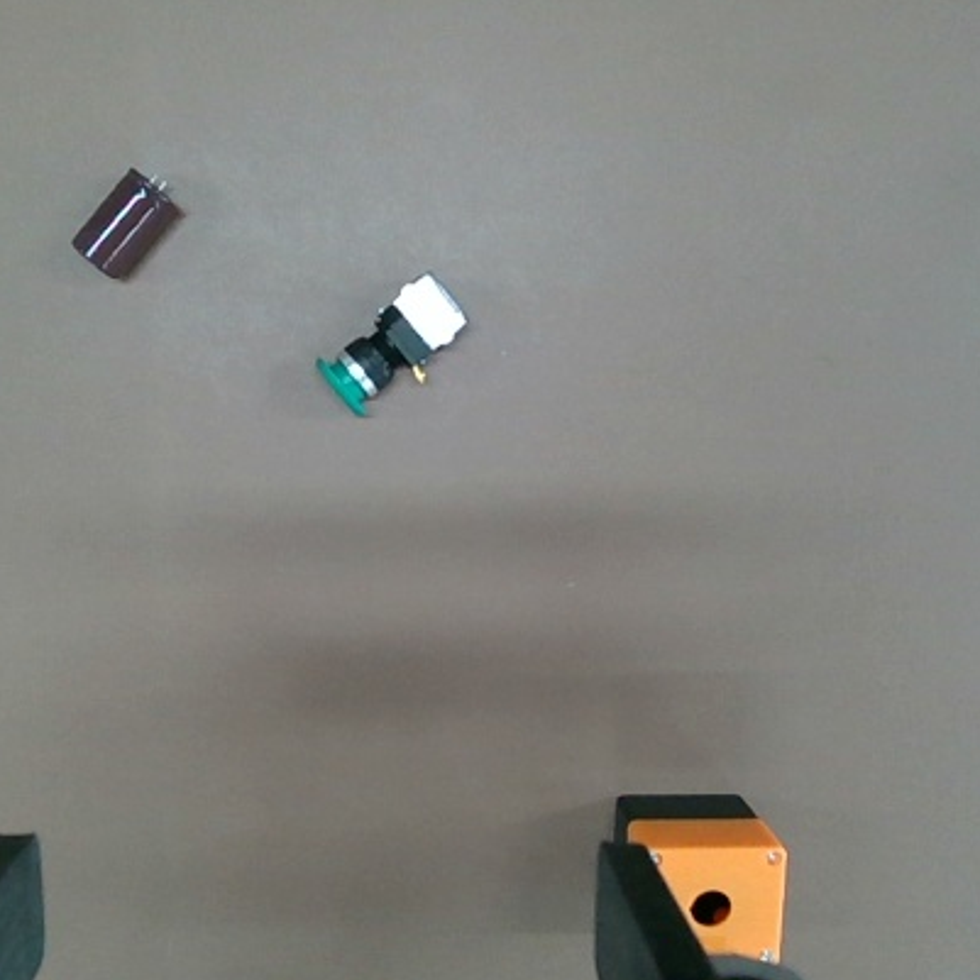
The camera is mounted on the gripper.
Suppose I flip the picture like a mirror. Where does the green-capped button @ [389, 348] land relative to the dark block @ [125, 221]: right or left?
(A) right (B) left
Answer: (B) left
From the camera's angle, does the dark block @ [125, 221] head right if it's pushed away from the green-capped button @ [389, 348]?
(A) yes (B) no
Answer: (B) no
Would rotating the camera to the left push the orange box @ [707, 883] further from the centre of view?
(A) no (B) yes
Answer: (B) yes
